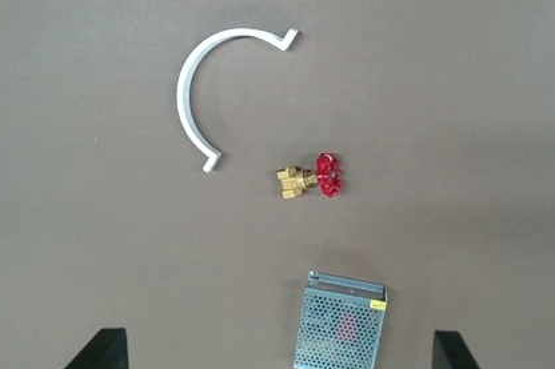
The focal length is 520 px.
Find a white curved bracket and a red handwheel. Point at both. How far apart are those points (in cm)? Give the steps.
White curved bracket: at (184, 79), depth ≈ 61.1 cm
Red handwheel: at (330, 181), depth ≈ 59.5 cm
Difference in the image plane ≈ 20.9 cm
Depth difference = 61.1 - 59.5 = 1.6 cm
Straight-line distance = √(difference in the image plane² + depth difference²) = √(20.9² + 1.6²) = 21.0 cm
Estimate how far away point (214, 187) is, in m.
0.652
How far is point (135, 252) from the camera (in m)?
0.678
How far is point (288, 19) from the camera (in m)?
0.608
